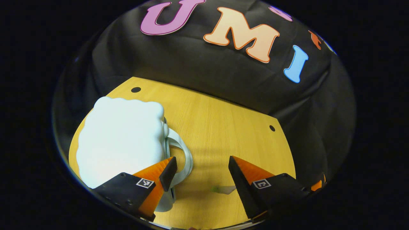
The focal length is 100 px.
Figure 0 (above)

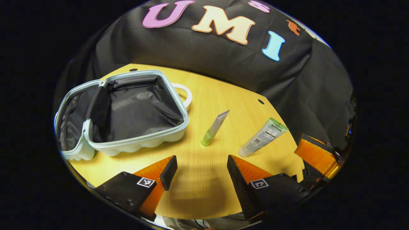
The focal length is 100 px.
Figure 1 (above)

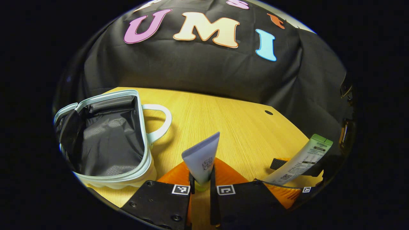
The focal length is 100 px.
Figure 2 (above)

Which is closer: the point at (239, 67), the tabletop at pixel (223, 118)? the tabletop at pixel (223, 118)
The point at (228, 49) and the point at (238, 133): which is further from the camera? the point at (228, 49)
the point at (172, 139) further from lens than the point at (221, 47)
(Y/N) N
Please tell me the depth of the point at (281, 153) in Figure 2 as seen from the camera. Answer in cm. approx. 23.7 cm
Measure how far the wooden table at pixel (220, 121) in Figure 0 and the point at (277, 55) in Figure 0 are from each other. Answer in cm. approx. 51.0 cm
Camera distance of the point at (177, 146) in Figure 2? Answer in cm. approx. 21.4 cm
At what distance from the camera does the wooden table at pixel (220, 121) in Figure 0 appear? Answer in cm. approx. 45.2 cm
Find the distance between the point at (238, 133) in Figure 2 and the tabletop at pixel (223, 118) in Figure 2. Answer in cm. approx. 9.2 cm
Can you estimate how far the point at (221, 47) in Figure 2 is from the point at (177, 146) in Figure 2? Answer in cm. approx. 53.0 cm
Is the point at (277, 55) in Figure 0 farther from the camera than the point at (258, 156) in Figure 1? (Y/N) Y
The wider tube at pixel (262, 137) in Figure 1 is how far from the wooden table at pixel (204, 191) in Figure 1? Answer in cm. approx. 19.2 cm
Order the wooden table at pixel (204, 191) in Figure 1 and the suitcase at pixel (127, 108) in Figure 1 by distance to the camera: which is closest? the wooden table
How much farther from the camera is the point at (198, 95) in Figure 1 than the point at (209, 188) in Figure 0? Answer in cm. 21.6 cm
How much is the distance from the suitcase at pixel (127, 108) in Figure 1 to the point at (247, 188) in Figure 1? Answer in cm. approx. 33.5 cm
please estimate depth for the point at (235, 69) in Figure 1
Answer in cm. approx. 55.9 cm
